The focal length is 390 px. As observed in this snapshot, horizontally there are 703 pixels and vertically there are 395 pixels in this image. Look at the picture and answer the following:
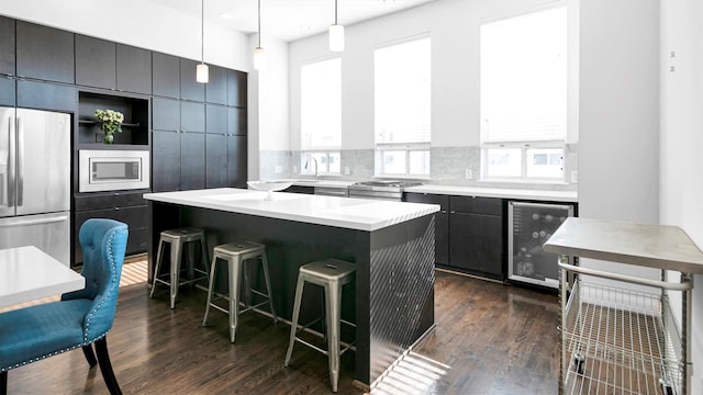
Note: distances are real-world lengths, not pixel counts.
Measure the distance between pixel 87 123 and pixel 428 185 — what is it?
14.2 ft

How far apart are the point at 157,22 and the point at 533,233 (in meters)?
5.29

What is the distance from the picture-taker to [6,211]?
4.00m

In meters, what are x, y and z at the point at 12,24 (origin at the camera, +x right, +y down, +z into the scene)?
(-3.49, -1.78, 4.03)

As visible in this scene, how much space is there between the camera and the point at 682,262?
140 cm

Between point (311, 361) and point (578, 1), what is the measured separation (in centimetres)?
421

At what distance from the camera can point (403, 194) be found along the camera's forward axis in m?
4.73

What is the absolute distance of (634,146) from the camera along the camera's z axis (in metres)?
3.10

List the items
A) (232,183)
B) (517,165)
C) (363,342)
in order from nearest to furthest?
(363,342)
(517,165)
(232,183)

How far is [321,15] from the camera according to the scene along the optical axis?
5.60 m

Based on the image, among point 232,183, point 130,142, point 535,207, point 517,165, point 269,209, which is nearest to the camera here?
point 269,209

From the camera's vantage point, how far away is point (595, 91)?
10.6 ft

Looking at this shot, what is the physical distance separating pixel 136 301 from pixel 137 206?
6.52 feet

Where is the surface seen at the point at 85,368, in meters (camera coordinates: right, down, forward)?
(-1.63, 1.04, 2.39)

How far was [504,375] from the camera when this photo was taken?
2.31 meters

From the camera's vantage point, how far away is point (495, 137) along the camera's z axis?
460 cm

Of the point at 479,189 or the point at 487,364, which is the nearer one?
the point at 487,364

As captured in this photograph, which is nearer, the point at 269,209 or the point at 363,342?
the point at 363,342

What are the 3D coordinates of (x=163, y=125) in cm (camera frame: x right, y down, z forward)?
(-257, -98, 533)

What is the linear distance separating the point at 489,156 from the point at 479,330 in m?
2.44

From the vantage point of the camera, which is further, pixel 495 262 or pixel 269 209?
pixel 495 262

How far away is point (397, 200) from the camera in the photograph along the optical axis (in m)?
4.72

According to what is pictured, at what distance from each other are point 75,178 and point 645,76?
572cm
